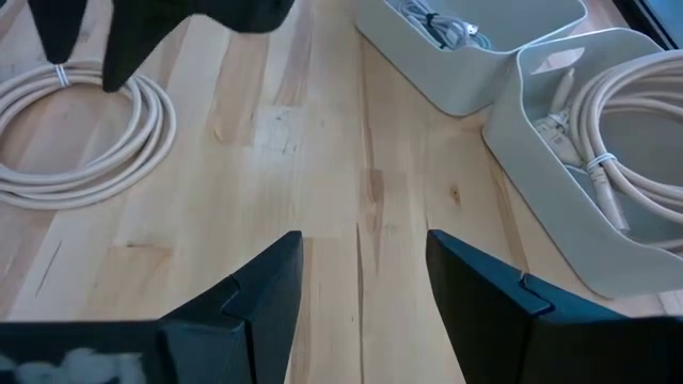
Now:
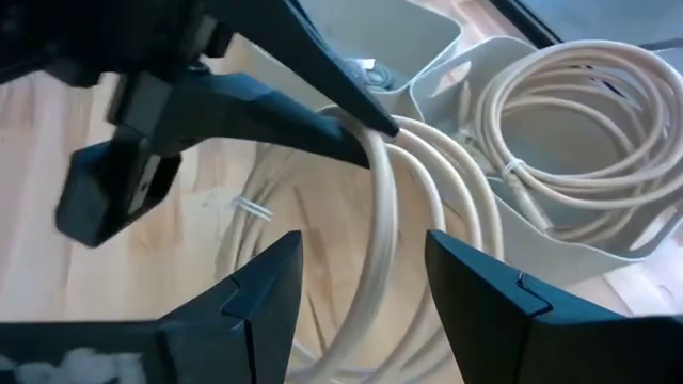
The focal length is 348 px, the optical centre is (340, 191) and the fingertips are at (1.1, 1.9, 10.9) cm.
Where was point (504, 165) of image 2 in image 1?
[593, 158]
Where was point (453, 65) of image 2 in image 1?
[565, 47]
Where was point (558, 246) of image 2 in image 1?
[634, 247]
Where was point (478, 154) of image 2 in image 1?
[566, 141]
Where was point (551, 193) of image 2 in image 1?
[638, 196]
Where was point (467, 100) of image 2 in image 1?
[568, 88]
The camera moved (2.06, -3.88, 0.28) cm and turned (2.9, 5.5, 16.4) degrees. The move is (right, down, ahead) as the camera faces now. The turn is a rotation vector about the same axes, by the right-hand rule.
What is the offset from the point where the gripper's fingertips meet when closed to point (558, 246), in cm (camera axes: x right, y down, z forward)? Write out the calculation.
Match in image 1: (634, 247)
Lens distortion: small
Without the rotation = (634, 247) rotated by (-2.9, -5.5, -16.4) degrees = (588, 185)
Disparity in y = 185 - 246 = -61 px
Pixels from centre = 185 - 191 = -6 px
Depth = (focal length × move down - pixels from centre × move ahead) / disparity = (348 × (-3.88) - (-6) × 0.28) / (-61) = (-1350.24 - (-1.68)) / (-61) = -1348.56 / (-61) = 22.1 cm
Right of the camera ≈ 14.0 cm
Down from the camera ≈ 3.6 cm
Offset = (right, down, depth) - fingertips = (14.0, 3.6, 22.1) - (1.1, 1.9, 10.9) = (12.9, 1.7, 11.2) cm
Is that point where the fingertips would close? no
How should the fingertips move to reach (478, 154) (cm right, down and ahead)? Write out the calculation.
Match in image 1: (566, 141)
Lens distortion: small
Without the rotation = (566, 141) rotated by (-2.9, -5.5, -16.4) degrees = (501, 108)
Disparity in y = 108 - 154 = -46 px
Pixels from centre = 108 - 191 = -83 px
Depth = (focal length × move down - pixels from centre × move ahead) / disparity = (348 × (-3.88) - (-83) × 0.28) / (-46) = (-1350.24 - (-23.24)) / (-46) = -1327 / (-46) = 28.8 cm
Right of the camera = (x - centre x) × depth / focal length = (478 - 340) × 28.8 / 348 = 11.4 cm
Down from the camera = (y - centre y) × depth / focal length = (154 - 191) × 28.8 / 348 = -3.1 cm
Offset = (right, down, depth) - fingertips = (11.4, -3.1, 28.8) - (1.1, 1.9, 10.9) = (10.3, -5.0, 17.9) cm
Is that point where the fingertips would close? no
